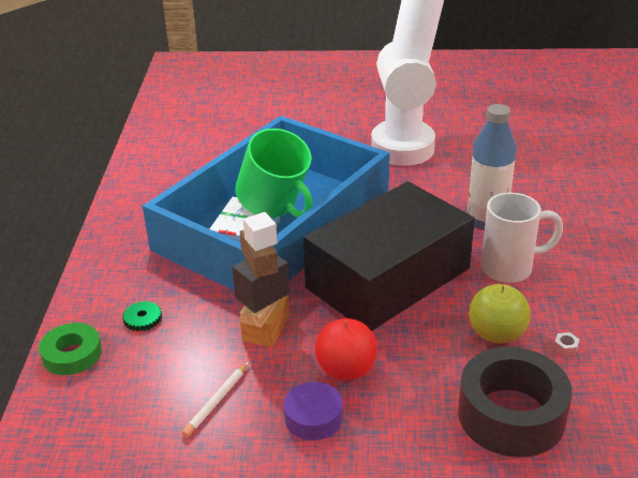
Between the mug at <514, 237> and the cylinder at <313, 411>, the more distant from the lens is the mug.
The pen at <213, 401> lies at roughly 0.993 metres from the camera.
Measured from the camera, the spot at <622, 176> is 1.360 metres away.
